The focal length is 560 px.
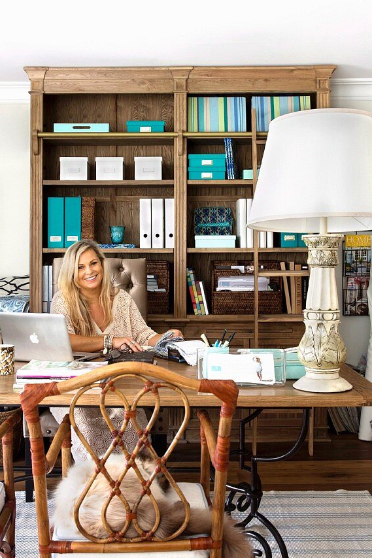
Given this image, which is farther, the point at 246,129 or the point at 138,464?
the point at 246,129

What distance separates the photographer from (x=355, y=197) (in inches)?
64.9

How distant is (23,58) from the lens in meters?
3.61

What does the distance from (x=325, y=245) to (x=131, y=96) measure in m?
2.69

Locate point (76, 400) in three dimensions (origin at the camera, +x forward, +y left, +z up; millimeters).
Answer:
(1212, 238, -262)

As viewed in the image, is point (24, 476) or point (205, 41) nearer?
point (24, 476)

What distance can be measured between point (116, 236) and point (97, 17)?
4.55ft

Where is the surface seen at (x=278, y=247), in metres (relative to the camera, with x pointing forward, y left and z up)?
(3.86, -0.63, 0.22)

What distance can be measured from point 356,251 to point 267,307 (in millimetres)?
832

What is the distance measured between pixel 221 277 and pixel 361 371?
1205mm

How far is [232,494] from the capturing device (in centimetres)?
230

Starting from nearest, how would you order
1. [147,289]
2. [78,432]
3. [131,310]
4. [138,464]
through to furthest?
[78,432]
[138,464]
[131,310]
[147,289]

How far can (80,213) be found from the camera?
382 cm

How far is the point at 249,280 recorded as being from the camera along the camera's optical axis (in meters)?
3.83

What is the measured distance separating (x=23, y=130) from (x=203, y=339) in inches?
105

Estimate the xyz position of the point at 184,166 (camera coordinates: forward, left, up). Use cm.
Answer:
(379, 1, 75)

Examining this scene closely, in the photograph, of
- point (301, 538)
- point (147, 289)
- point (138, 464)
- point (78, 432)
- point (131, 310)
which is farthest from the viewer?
point (147, 289)

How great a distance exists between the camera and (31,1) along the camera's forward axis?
2850 mm

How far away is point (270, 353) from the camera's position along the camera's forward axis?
1.81m

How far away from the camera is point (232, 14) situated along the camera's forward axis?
2.98 m

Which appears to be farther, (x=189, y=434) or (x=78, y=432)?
(x=189, y=434)

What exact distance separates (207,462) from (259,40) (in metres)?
2.56

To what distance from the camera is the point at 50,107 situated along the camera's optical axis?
13.2ft
